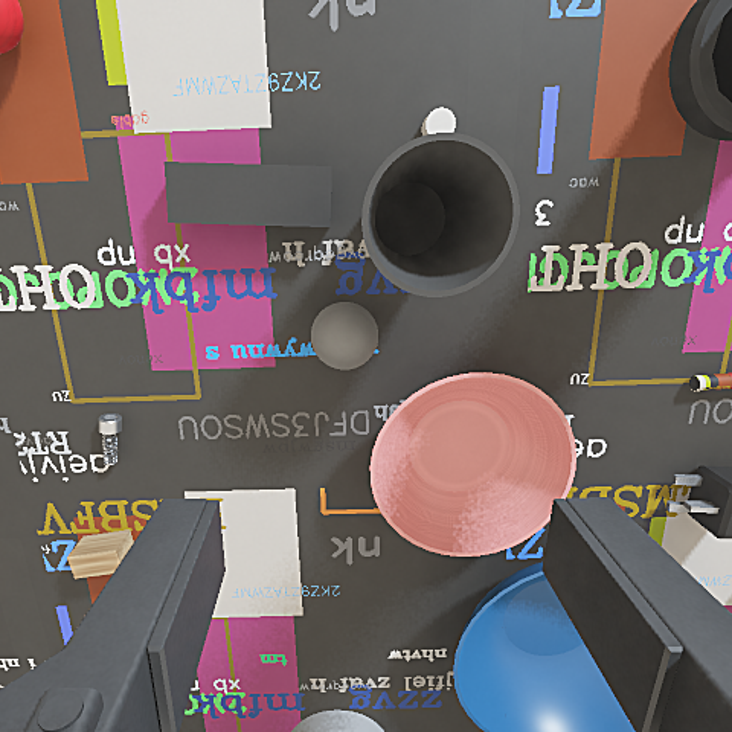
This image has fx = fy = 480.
Does reaching the block at 249,194 mean moving the hand left or right?
Left
How far must the end effector travel sideways and vertically to aim directly at the cup at 441,214? Say it as you would aloud.
Right by six centimetres; up by six centimetres
Ignoring left-right and up-down, how far ahead of the fingers along the approach axis is the bolt? Say it as you would aloud.
Twenty-two centimetres
How far forward along the tool axis does the block at 99,554 sit relative to the gripper's fingertips? Say it as you would aloud.
Twenty centimetres
